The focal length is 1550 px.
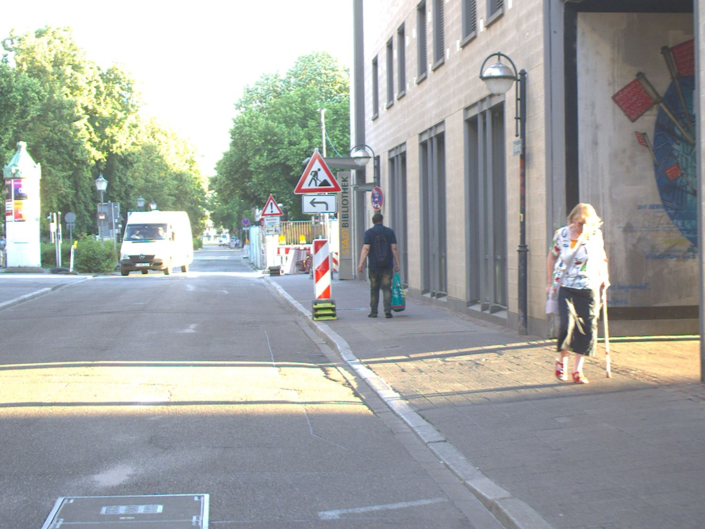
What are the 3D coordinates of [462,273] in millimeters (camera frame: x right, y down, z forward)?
(1981, 158, 27930)

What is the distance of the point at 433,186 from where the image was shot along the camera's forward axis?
31884 millimetres

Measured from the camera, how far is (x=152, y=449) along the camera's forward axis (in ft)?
36.5

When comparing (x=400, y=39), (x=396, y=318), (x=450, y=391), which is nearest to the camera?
(x=450, y=391)

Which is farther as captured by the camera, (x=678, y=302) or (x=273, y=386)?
(x=678, y=302)

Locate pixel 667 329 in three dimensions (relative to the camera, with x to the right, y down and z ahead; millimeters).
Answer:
(3956, 807, 19415)

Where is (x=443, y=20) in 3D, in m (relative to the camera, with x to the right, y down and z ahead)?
(1.75, -4.65, 29.72)

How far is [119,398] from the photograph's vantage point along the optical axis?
574 inches

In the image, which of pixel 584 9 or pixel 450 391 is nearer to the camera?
pixel 450 391

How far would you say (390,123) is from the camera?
4055cm

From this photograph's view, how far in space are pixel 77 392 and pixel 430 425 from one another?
4.29 m

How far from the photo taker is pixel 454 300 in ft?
95.4

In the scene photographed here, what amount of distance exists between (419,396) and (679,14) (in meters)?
7.27

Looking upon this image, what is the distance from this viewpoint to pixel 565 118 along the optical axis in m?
19.3

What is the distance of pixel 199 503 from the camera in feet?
29.5

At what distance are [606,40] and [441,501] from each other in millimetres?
11303

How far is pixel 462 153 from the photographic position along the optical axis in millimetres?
27532

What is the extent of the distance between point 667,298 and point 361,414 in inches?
278

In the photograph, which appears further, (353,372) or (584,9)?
(584,9)

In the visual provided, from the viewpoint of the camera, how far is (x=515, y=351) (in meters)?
18.5

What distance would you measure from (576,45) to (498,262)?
5.83 metres

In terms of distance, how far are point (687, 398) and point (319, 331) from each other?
13193 millimetres

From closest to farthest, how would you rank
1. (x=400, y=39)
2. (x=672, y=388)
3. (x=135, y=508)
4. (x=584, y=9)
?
(x=135, y=508), (x=672, y=388), (x=584, y=9), (x=400, y=39)
